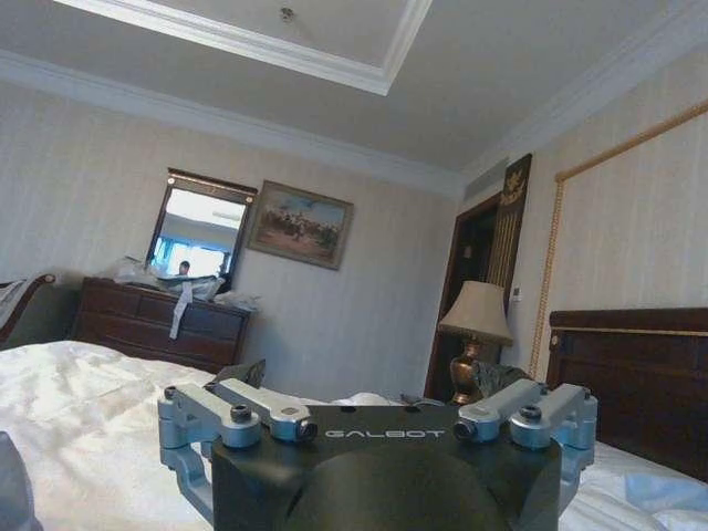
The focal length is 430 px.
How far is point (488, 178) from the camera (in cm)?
349.1
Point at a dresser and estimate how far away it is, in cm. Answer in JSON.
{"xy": [156, 321], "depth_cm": 304.7}
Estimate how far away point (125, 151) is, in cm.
361.0
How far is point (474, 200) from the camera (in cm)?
368.3
